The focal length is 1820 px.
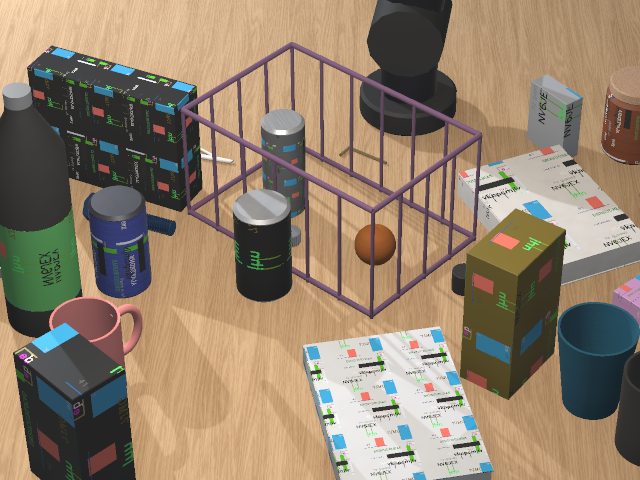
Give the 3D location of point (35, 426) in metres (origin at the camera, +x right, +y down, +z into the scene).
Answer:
(-0.290, 0.190, 1.857)

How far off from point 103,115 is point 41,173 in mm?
296

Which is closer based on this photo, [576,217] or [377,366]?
[377,366]

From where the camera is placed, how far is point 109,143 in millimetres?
2254

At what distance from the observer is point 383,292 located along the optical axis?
214.5cm

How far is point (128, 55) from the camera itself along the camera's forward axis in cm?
254.8

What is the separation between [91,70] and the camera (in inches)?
87.99

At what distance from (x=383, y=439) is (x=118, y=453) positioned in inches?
11.00

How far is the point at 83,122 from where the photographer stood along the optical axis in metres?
2.254

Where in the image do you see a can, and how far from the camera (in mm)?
(120, 241), 2081 mm

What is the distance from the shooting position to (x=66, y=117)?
7.422 feet

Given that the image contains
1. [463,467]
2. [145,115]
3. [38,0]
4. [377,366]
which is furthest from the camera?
[38,0]

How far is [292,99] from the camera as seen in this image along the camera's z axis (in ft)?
7.639

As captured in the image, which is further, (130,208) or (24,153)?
(130,208)

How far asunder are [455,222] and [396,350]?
0.277m

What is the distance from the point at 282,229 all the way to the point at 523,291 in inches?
12.09

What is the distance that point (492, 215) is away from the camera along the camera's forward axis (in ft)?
7.253

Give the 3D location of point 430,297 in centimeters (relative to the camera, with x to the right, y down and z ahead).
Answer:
(12.9, 6.7, 213.7)

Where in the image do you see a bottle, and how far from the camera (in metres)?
(34, 216), 1.977 metres
